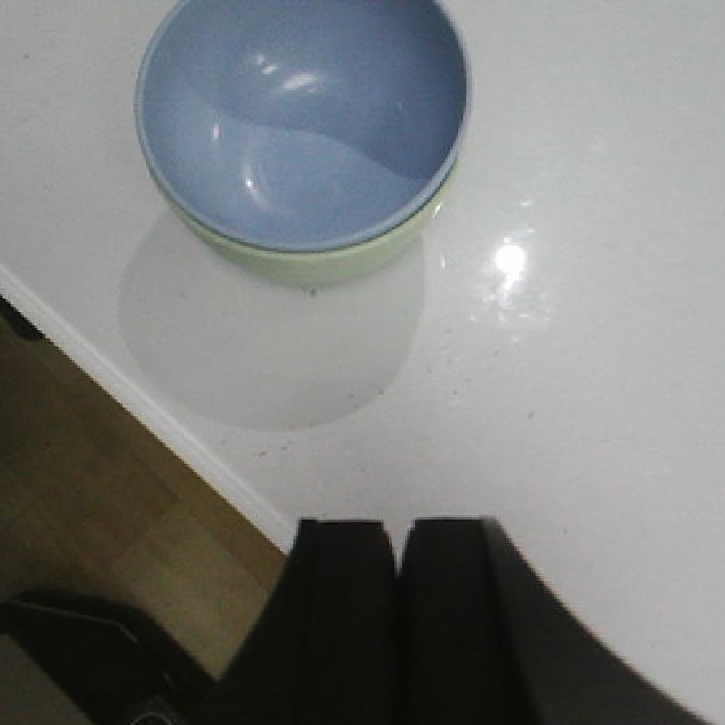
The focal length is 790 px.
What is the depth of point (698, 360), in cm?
35.9
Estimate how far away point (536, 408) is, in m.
0.346
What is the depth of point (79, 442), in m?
1.119
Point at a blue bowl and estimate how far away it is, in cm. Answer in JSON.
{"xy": [301, 120], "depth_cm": 38.2}
